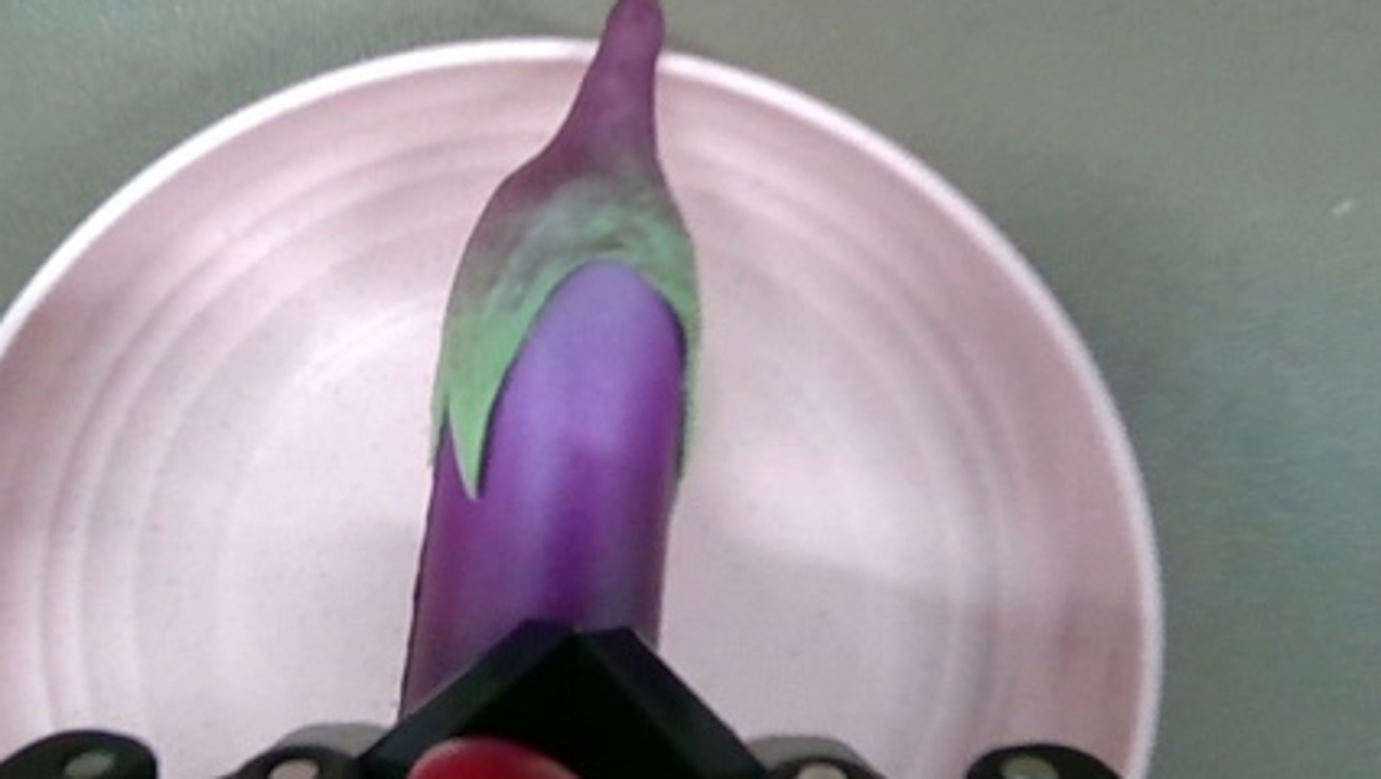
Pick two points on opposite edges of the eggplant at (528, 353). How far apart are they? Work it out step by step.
Actual size ≈ 3.4 cm
Endpoints: (441, 344), (687, 371)
Size in the image = √((687 - 441)² + (371 - 344)²) = 247 px
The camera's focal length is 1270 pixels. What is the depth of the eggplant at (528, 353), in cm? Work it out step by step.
Distance = focal length × actual size / size in the image = 1270 × 3.4 / 247 = 17.5 cm
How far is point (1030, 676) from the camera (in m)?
0.213
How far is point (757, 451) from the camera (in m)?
0.214
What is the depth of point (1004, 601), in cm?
21.3
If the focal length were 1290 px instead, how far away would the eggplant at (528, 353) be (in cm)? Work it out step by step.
Distance = focal length × actual size / size in the image = 1290 × 3.4 / 247 = 17.8 cm
